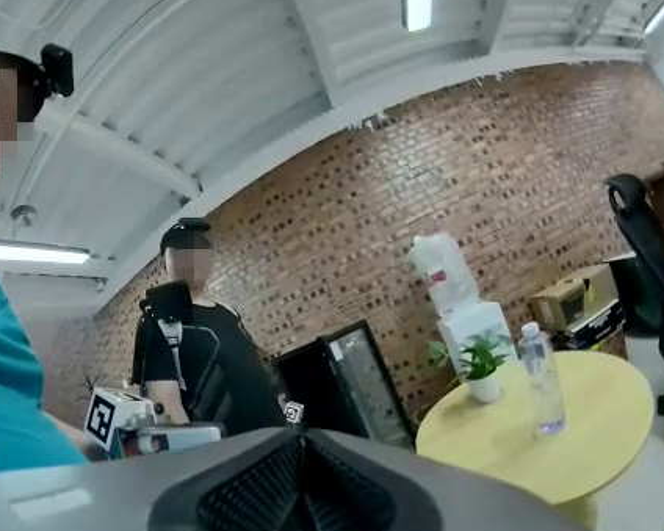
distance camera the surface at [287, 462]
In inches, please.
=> 2.9 inches.
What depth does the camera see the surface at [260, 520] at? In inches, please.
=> 2.1 inches.
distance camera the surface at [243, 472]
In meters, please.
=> 0.053 meters.
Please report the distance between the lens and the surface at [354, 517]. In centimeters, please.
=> 5.2 centimeters.
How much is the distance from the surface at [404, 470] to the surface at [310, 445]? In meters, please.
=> 0.043 meters.
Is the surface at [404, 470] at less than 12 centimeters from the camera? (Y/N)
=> Y.
